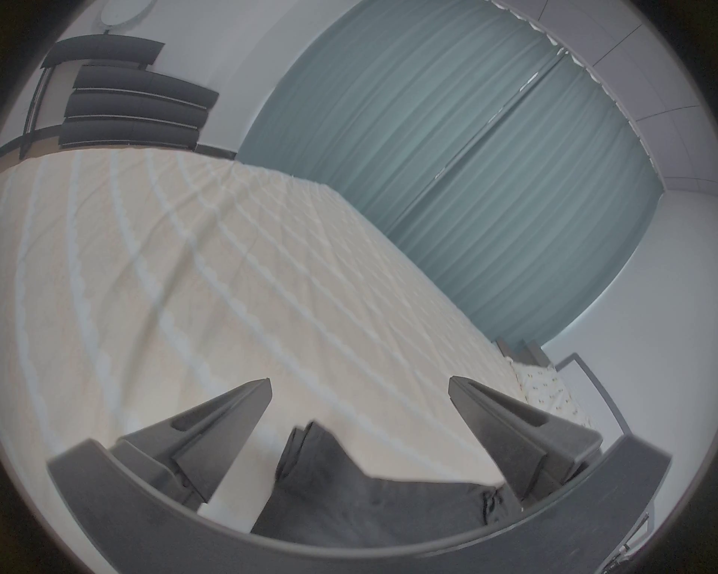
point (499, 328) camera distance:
1.361 m
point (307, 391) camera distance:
0.187 m
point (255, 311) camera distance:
0.213 m
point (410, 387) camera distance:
0.298 m
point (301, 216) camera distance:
0.495 m
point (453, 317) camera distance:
0.817 m
